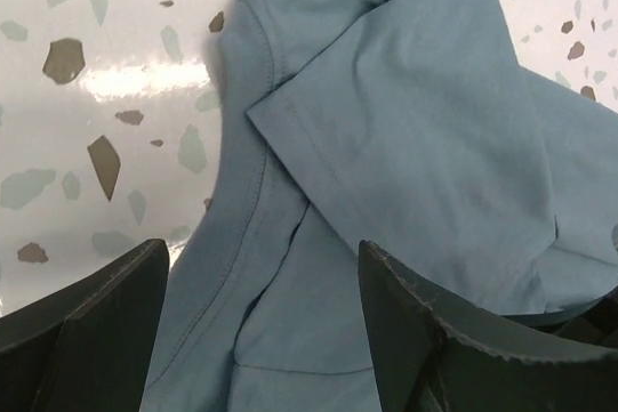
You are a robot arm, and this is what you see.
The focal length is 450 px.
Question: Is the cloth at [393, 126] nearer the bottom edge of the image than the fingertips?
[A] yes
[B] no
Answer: B

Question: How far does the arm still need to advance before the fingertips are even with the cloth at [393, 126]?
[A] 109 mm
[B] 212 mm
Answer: A

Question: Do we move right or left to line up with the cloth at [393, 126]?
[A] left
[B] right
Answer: B

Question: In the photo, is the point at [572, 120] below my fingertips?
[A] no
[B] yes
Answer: A

